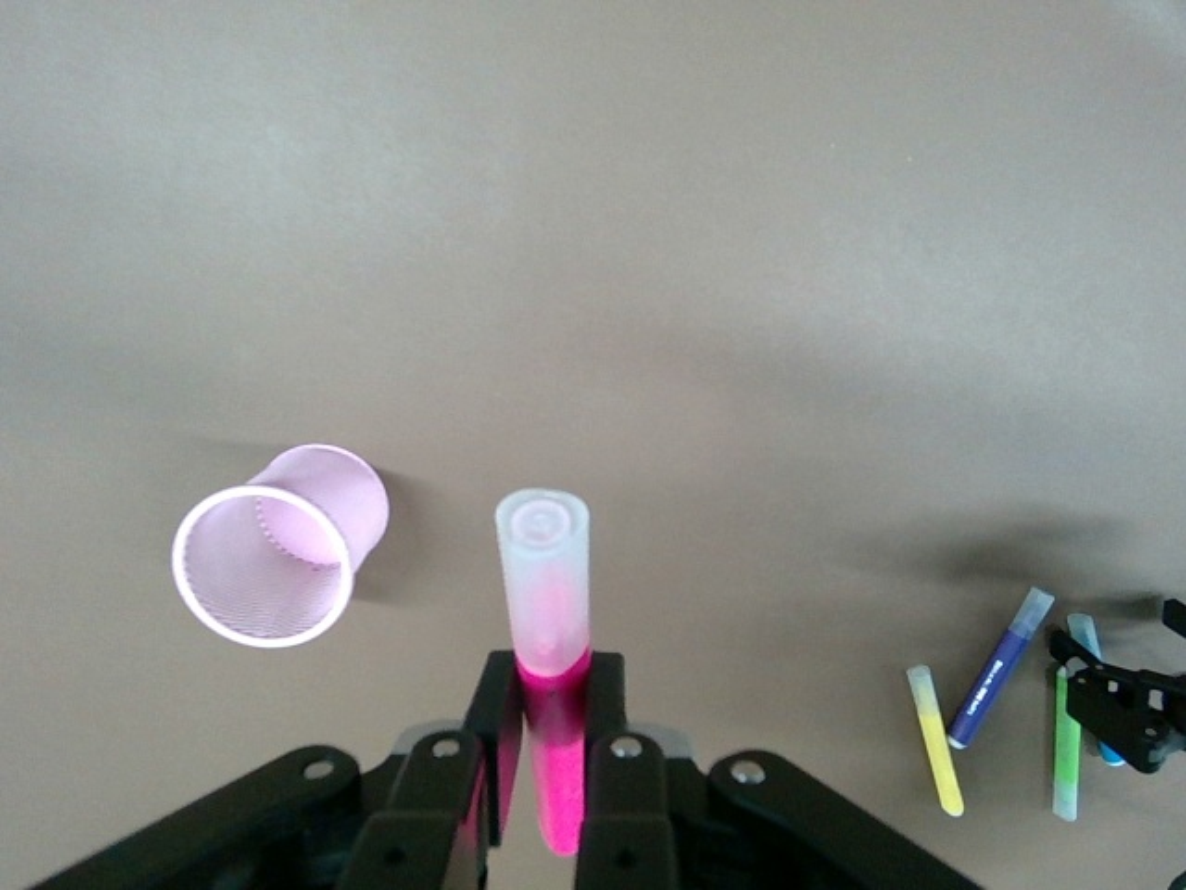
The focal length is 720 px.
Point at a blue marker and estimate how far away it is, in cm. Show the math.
Location: (1010, 648)
Opposite edges: (953, 744), (1043, 591)
Size in pixels = √((1043 - 953)² + (744 - 591)²) = 178 px
Actual size ≈ 13.0 cm
Depth = focal length × actual size / size in pixels = 720 × 13.0 / 178 = 52.6 cm
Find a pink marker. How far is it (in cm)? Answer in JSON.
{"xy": [542, 523], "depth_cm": 11.9}
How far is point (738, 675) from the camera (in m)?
0.510
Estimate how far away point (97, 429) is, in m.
0.439
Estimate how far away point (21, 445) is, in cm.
44.0
